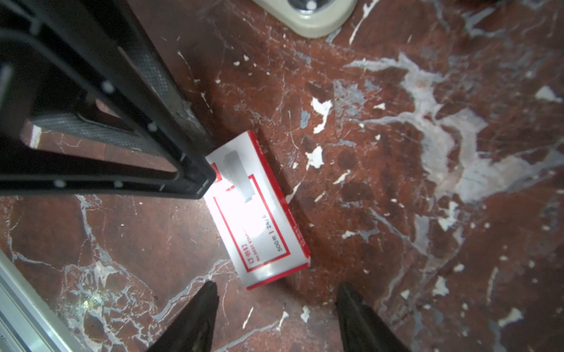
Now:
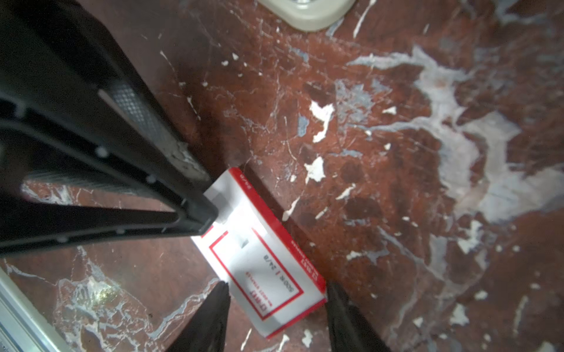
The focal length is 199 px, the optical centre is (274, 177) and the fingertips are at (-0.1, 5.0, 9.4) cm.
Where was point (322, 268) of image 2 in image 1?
[320, 248]
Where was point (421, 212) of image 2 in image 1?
[407, 194]
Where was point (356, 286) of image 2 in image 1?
[350, 263]
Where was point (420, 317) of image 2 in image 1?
[406, 290]
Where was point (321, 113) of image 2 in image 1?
[321, 108]
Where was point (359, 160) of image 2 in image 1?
[354, 148]
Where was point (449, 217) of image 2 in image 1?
[431, 198]
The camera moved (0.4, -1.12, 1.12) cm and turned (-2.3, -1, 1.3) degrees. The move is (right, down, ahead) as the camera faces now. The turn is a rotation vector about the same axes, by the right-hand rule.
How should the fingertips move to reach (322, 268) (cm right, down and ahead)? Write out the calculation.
Match in image 1: (320, 248)
Lens distortion: small
With the camera's turn undone = (320, 248) rotated by (2.3, 1, -1.3) degrees = (325, 238)
Shift in y = 238 − 268 = -30 px
Pixels from centre = 238 − 177 = 61 px
Depth = (focal length × move down − pixels from centre × move ahead) / shift = (199 × (-1.12) − 61 × 1.12) / (-30) = (-222.88 − 68.32) / (-30) = -291.2 / (-30) = 9.7 cm
Right of the camera ≈ 2.3 cm
Down from the camera ≈ 4.2 cm
Offset = (right, down, depth) − fingertips = (2.3, 4.2, 9.7) − (-0.1, 5.0, 9.4) = (2.4, -0.8, 0.3) cm
Is that point where the fingertips would close? maybe
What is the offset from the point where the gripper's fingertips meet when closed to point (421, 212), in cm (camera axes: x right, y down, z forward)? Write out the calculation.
Match in image 1: (407, 194)
Lens distortion: small
With the camera's turn undone = (407, 194) rotated by (2.3, 1, -1.3) degrees = (412, 183)
Shift in y = 183 − 212 = -29 px
Pixels from centre = 183 − 177 = 6 px
Depth = (focal length × move down − pixels from centre × move ahead) / shift = (199 × (-1.12) − 6 × 1.12) / (-29) = (-222.88 − 6.72) / (-29) = -229.6 / (-29) = 7.9 cm
Right of the camera = (x − centre x) × depth / focal length = (421 − 274) × 7.9 / 199 = 5.8 cm
Down from the camera = (y − centre y) × depth / focal length = (212 − 177) × 7.9 / 199 = 1.4 cm
Offset = (right, down, depth) − fingertips = (5.8, 1.4, 7.9) − (-0.1, 5.0, 9.4) = (5.9, -3.6, -1.5) cm
Is that point where the fingertips would close? no
